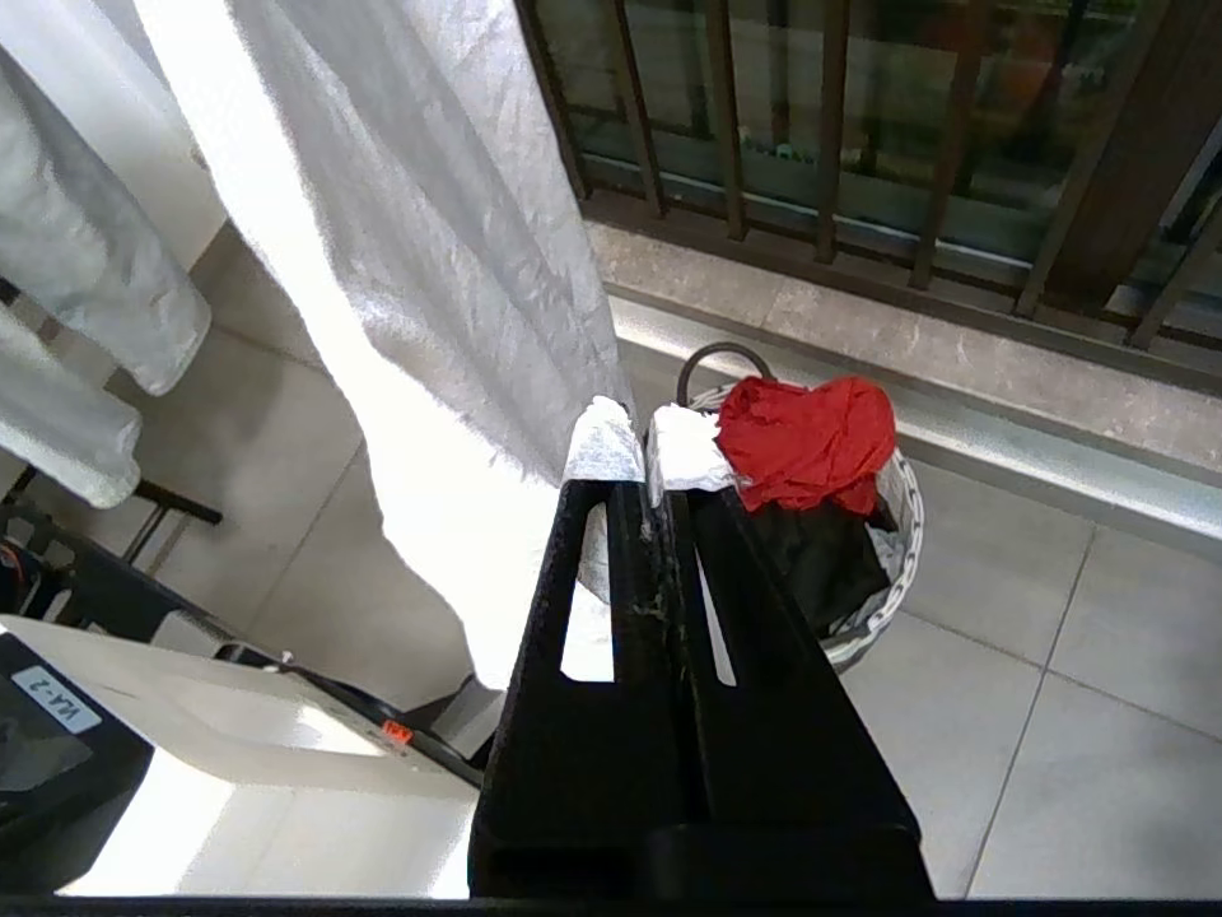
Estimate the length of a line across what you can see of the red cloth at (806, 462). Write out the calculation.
Real size ~ 13.7 cm
Edges: (806, 390), (806, 508)
Size in pixels = 508 - 390 = 118 px
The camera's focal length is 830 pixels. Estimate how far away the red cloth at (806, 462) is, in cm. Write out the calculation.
Distance = focal length * real size / size in pixels = 830 * 13.7 / 118 = 96.4 cm
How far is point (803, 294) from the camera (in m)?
1.10
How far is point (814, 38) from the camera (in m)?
0.84
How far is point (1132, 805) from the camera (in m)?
0.96
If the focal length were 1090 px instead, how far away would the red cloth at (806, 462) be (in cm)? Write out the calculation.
Distance = focal length * real size / size in pixels = 1090 * 13.7 / 118 = 126.6 cm
